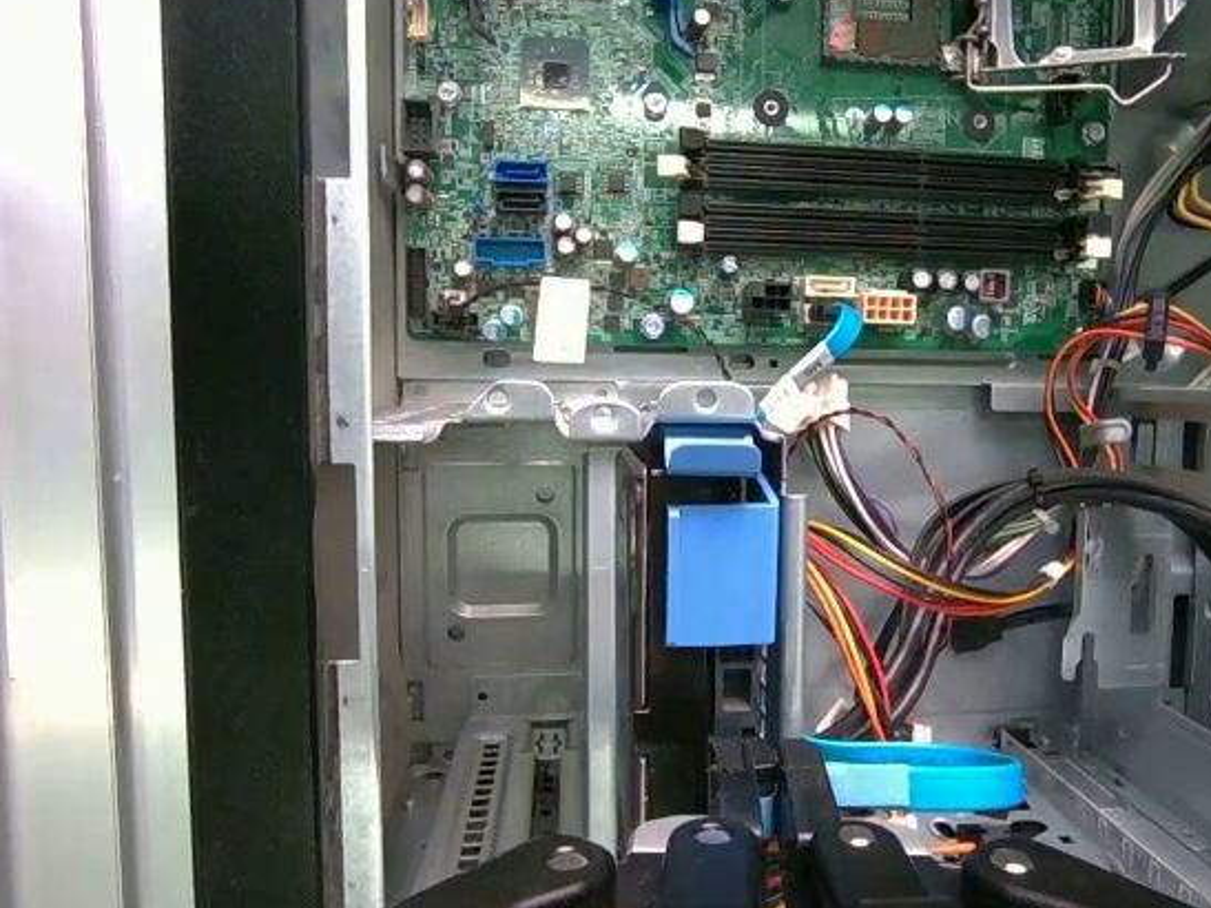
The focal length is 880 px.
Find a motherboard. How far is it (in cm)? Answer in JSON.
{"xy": [691, 107], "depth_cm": 29.0}
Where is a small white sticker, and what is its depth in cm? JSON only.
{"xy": [563, 297], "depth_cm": 23.3}
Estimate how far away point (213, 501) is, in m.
0.130
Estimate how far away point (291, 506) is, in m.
0.132
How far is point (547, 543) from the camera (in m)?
0.307
